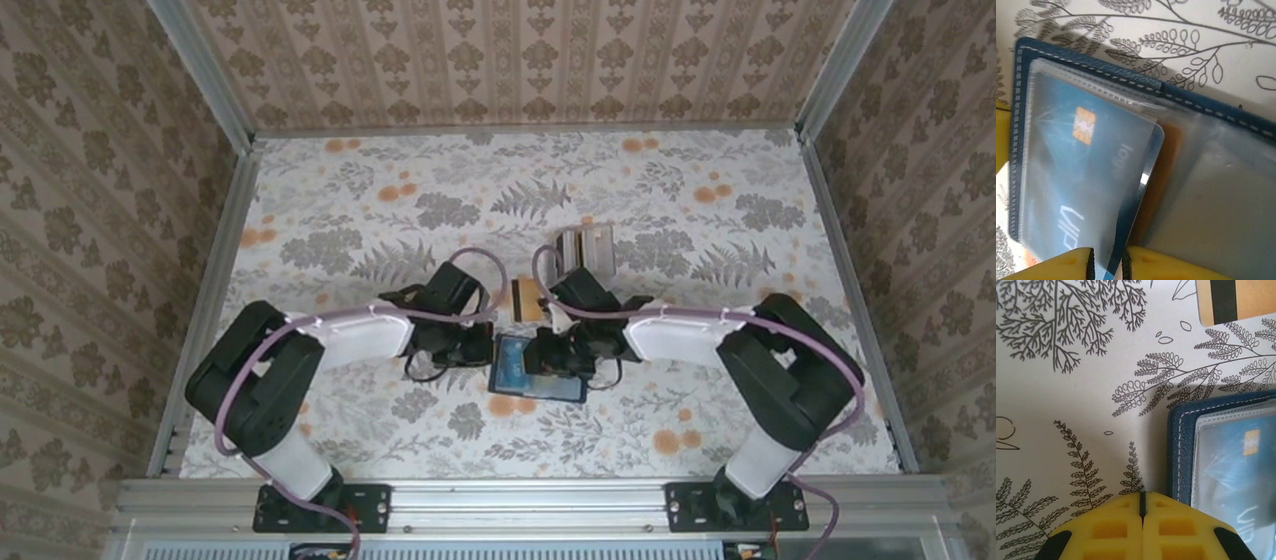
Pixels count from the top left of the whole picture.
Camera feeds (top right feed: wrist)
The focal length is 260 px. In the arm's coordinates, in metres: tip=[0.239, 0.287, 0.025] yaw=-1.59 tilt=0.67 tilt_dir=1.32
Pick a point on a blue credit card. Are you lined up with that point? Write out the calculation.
Blue credit card: at (1079, 166)
Where the gripper would land if lowered straight down: (1108, 258)
Error right in the picture ≈ -0.011 m
Error up in the picture ≈ 0.033 m
Picture right, in the arm's axes = (cos(yaw), sin(yaw)) = (cos(-1.59), sin(-1.59)) = (-0.019, -1.000)
Picture up, in the arm's axes = (-sin(yaw), cos(yaw)) = (1.000, -0.019)
Move = error right * picture right + error up * picture up = -0.011 * (-0.019, -1.000) + 0.033 * (1.000, -0.019) = (0.033, 0.010) m
New position = tip + move = (0.239, 0.287) + (0.033, 0.010) = (0.272, 0.297) m
Distance to move = sqrt(0.033^2 + 0.010^2) = 0.034 m
Lined up (within 0.02 m)? 0.034 >= 0.02, so no
